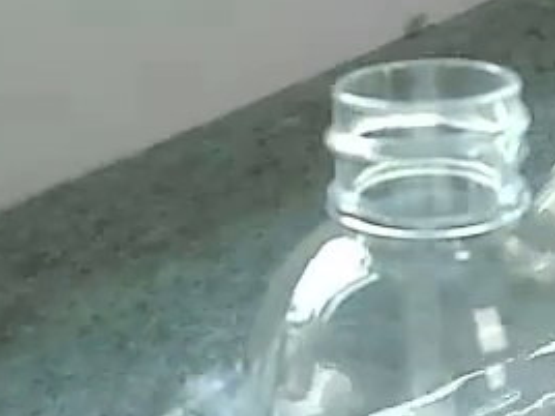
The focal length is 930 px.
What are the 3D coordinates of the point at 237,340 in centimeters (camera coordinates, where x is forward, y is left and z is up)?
(32.9, 1.4, -4.7)

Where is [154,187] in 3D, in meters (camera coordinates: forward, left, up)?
(0.436, 0.057, 0.009)

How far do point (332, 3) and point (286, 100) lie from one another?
2.12 inches

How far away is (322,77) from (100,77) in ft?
0.364

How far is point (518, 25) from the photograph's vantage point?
464mm

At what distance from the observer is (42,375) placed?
1.128 feet

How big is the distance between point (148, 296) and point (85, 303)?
0.027 meters

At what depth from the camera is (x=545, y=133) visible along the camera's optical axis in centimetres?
38.1

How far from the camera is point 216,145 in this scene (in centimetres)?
45.2

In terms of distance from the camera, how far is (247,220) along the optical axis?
39.1cm

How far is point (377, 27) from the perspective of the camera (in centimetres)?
48.7

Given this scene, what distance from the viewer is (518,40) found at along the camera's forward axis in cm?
45.0

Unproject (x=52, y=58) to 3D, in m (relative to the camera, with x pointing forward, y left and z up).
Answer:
(0.441, 0.104, 0.069)

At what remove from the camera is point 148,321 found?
1.158 ft

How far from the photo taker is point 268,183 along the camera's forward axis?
1.347ft
